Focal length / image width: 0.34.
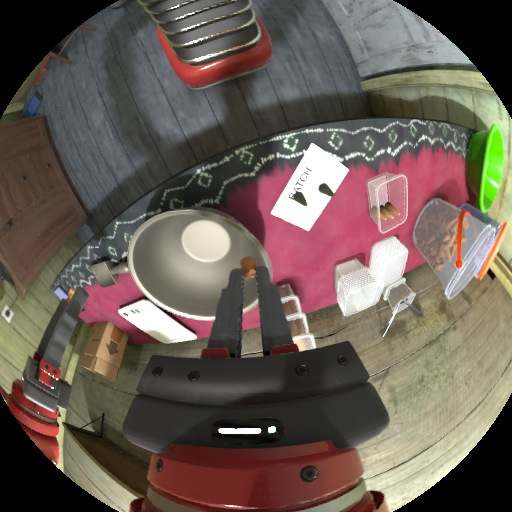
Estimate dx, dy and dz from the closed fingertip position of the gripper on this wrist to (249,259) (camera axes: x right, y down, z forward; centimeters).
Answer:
(0.0, -1.5, 0.3)

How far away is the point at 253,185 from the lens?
9.46 inches

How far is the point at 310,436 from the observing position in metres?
0.025

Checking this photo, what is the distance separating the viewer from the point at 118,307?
40.4cm

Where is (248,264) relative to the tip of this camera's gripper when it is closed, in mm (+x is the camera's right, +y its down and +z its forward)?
(-1, -10, -2)

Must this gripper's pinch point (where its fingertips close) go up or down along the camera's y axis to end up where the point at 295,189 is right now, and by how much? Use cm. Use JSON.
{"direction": "up", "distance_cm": 11.8}

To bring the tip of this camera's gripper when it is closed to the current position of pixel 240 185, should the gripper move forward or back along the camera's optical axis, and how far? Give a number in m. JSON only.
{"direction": "forward", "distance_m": 0.072}

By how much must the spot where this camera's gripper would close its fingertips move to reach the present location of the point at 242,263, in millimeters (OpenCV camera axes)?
(-7, -11, 3)

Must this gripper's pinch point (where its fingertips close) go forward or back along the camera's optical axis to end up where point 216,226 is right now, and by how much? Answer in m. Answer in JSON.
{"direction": "forward", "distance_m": 0.108}

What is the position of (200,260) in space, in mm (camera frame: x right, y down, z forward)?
(-103, 8, 314)

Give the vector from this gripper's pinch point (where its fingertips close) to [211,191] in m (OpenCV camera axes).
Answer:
(-0.060, -0.113, 0.073)

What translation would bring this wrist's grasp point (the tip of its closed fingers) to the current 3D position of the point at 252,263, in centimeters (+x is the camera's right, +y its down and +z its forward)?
(0.3, -1.1, 0.0)

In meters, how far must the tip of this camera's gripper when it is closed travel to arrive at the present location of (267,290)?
0.050

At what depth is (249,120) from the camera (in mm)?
727

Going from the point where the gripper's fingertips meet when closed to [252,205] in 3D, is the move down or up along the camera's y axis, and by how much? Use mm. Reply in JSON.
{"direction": "up", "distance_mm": 96}

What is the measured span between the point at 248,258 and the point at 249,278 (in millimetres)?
21

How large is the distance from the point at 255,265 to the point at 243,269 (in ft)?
0.042

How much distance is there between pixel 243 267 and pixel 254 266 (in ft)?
0.034

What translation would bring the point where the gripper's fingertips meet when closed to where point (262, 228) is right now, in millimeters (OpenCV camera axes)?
(17, -64, 120)

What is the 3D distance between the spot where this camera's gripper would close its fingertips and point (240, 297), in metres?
0.049
